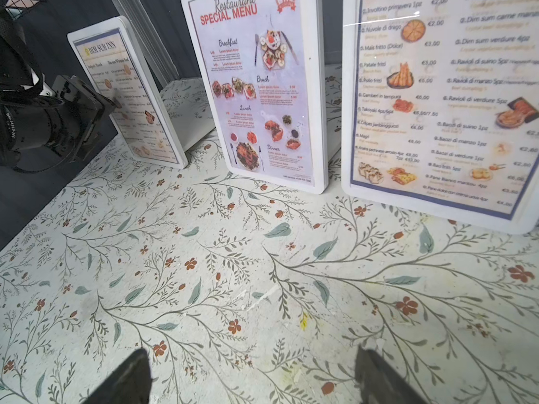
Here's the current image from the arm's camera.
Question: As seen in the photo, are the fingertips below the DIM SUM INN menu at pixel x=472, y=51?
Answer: yes

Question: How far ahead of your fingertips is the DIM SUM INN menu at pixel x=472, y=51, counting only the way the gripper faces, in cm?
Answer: 15.9 cm

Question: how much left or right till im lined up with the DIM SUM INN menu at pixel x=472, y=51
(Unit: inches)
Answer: right 6.0 in

